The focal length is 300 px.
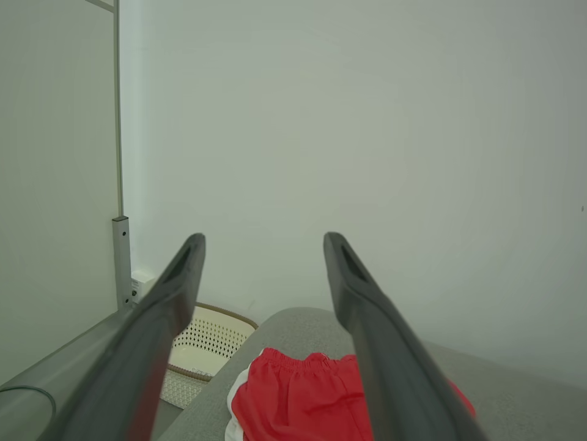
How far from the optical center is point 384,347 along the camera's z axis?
0.217ft

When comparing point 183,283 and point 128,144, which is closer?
point 183,283

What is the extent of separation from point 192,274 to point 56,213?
0.68m

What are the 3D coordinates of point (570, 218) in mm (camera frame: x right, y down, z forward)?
(457, -2, 510)

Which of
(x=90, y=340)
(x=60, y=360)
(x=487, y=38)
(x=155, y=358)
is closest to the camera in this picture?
(x=155, y=358)

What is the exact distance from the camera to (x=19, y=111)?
46.5cm

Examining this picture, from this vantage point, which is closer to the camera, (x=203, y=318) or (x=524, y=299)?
(x=524, y=299)

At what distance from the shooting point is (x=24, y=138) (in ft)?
1.59

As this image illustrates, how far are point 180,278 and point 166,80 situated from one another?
76.1cm

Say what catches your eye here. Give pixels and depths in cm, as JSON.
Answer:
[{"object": "garment", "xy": [298, 398], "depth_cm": 29.9}]

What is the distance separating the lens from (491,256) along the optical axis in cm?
55.7

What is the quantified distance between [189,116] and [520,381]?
2.563 ft

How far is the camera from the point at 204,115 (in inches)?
26.68

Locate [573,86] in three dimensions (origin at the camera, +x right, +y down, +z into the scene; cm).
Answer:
(43.4, -20.7, 48.0)

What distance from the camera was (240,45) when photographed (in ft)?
2.04

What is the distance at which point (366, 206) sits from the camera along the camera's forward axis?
2.003ft

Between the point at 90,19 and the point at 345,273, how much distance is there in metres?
0.77

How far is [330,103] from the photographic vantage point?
1.951ft
